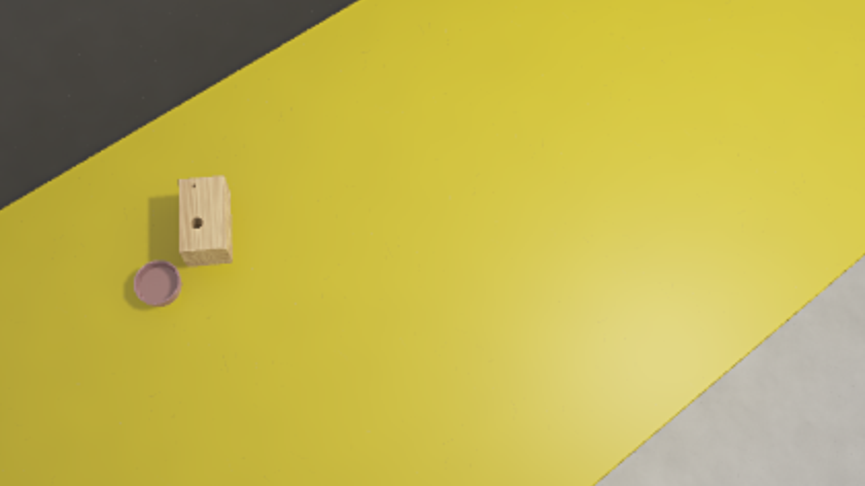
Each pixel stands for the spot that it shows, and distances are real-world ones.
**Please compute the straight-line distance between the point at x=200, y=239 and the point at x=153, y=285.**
8.2cm.

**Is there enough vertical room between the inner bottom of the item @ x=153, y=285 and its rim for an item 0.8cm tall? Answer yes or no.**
Yes.

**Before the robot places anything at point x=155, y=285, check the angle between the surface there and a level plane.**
1°.

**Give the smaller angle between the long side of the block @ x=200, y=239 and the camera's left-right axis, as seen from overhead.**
82°.

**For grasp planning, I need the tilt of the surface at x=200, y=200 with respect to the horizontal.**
0°.

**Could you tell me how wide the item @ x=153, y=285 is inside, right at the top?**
4.7cm.

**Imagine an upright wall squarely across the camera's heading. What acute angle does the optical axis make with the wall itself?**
22°.

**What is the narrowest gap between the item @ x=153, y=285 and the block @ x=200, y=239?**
1.1cm.

